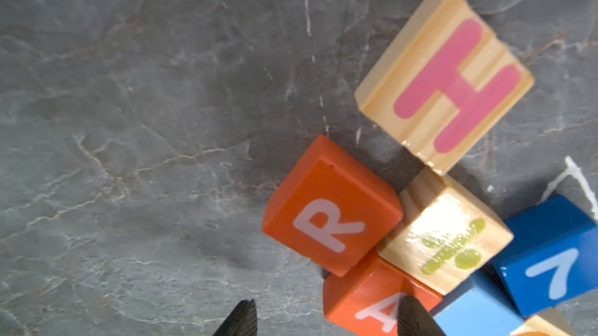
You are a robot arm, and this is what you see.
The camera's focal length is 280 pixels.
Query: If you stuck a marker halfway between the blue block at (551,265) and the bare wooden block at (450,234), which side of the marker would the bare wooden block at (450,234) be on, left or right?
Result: left
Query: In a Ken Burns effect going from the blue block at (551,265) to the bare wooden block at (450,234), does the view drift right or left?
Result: left
